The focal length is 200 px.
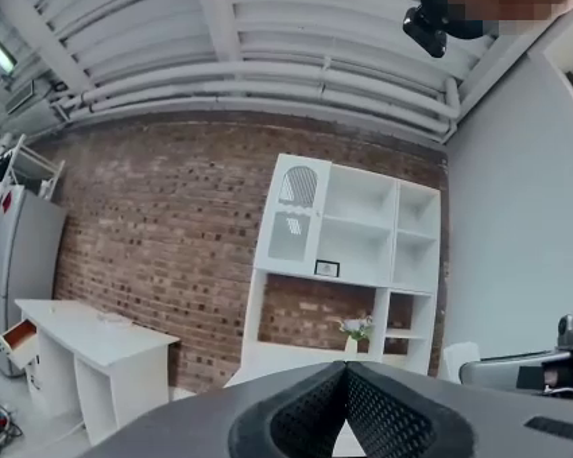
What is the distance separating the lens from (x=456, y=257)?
3.742 feet

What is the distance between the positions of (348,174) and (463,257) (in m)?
1.011

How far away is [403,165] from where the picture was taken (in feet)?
4.799

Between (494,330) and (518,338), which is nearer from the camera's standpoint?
(518,338)

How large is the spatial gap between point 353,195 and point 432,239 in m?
0.594

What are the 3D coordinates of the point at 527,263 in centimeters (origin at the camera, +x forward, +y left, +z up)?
(54.8, -117.6, -12.7)

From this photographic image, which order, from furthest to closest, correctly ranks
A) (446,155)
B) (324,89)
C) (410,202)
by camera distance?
(446,155) → (324,89) → (410,202)

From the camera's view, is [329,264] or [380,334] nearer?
[380,334]

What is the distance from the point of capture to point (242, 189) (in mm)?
1503

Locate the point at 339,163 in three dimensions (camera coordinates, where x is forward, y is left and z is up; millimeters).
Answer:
(1500, -380, 507)

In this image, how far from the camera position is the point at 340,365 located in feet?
0.285

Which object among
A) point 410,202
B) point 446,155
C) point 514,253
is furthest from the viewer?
point 446,155

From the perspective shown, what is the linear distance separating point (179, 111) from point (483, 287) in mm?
2810

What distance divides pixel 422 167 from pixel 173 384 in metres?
2.559

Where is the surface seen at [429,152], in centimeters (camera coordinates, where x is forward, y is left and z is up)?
(148.8, -121.6, 73.5)

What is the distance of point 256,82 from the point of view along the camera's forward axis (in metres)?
1.419

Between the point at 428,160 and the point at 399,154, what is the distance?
0.278 metres

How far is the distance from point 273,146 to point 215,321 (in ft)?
4.327

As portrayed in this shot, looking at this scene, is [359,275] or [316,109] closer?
[359,275]

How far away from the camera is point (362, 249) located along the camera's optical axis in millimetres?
1224

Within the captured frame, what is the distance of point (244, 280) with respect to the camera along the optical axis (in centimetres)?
132.3

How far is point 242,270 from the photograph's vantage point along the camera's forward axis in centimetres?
134.3

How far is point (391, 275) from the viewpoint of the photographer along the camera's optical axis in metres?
0.937
